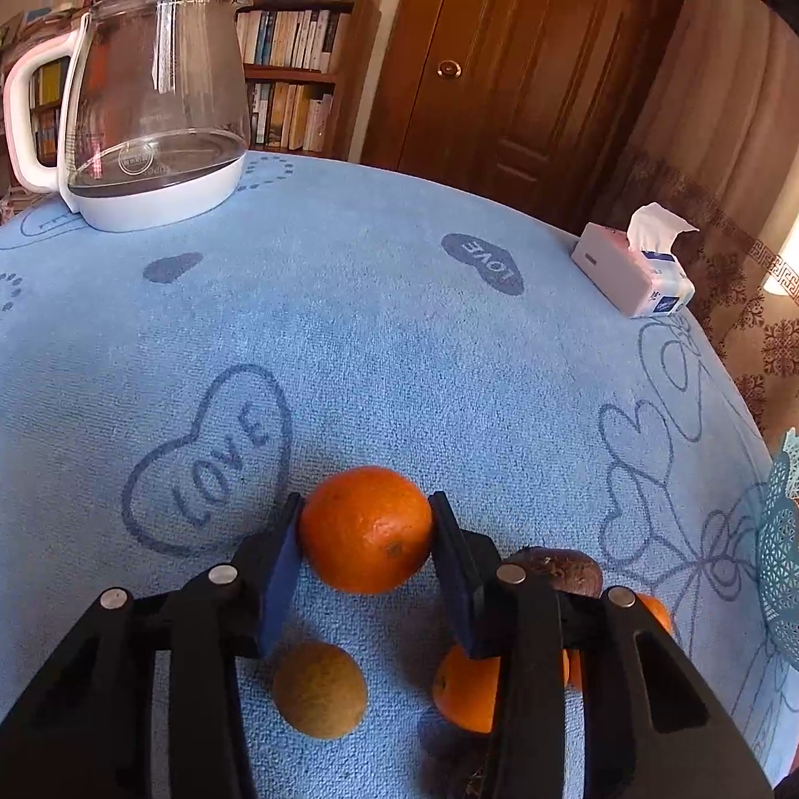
**Question:** As seen in the photo, which lies farther from the camera: the orange tangerine @ [366, 530] or the blue tablecloth @ [371, 345]? Use a full sentence.
**Answer:** Ranking the orange tangerine @ [366, 530] and the blue tablecloth @ [371, 345] by depth, the farther comes out as the blue tablecloth.

**Question:** As seen in the photo, which lies farther from the camera: the tan round fruit @ [320, 690] or the tissue pack @ [632, 271]? Use a full sentence.
**Answer:** Ranking the tan round fruit @ [320, 690] and the tissue pack @ [632, 271] by depth, the farther comes out as the tissue pack.

**Question:** Give your best guess for how wide the orange tangerine @ [366, 530] is. Report lengths in cm. Tell me briefly.
**Answer:** Width-wise, the orange tangerine @ [366, 530] comes in at 3.7 centimeters.

**Question:** What's the distance from my viewpoint to the dark brown fruit @ [555, 569] in cm? Use a full sentence.
**Answer:** Relative to the camera, the dark brown fruit @ [555, 569] sits at a depth of 9.2 centimeters.

